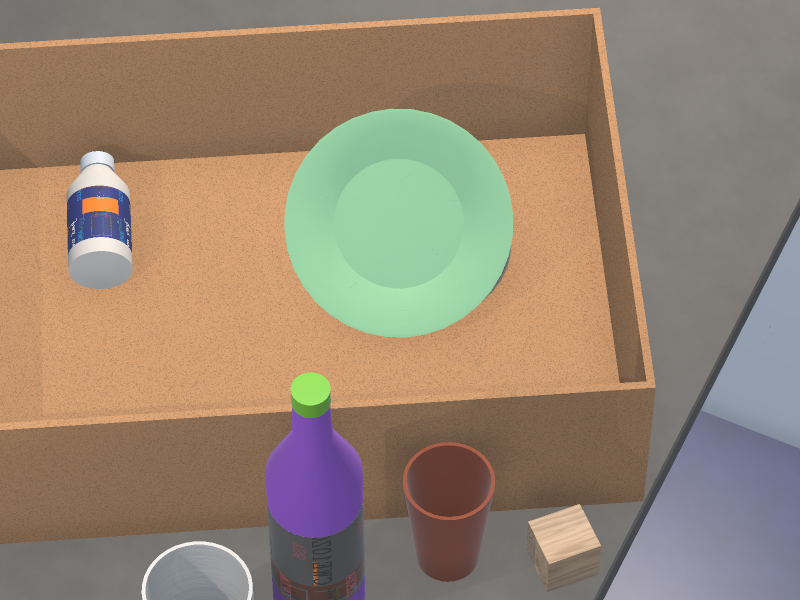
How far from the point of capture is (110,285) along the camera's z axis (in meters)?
2.929

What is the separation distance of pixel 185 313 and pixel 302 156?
20.0cm

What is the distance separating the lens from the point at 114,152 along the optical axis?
118.19 inches

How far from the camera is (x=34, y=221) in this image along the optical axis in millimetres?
2976

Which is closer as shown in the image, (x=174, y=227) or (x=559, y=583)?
(x=559, y=583)

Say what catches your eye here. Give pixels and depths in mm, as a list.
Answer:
- cup (448, 507): 2765 mm
- plate (398, 223): 2900 mm

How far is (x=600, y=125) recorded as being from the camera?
289.6cm

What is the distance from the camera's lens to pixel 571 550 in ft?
8.945

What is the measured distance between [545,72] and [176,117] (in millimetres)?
330

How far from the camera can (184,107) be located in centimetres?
295.8

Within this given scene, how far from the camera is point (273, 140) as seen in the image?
3.006 metres

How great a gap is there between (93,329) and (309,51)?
0.306 meters

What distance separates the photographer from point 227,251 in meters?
2.956

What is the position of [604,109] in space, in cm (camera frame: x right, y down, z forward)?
(17.5, -16.3, 285.6)

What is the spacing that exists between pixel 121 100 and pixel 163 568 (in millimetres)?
474

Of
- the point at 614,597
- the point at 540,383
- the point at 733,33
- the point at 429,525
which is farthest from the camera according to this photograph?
the point at 614,597

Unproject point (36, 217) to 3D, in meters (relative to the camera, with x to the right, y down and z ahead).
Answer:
(-0.324, -0.074, 2.979)

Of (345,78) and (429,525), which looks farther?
(345,78)
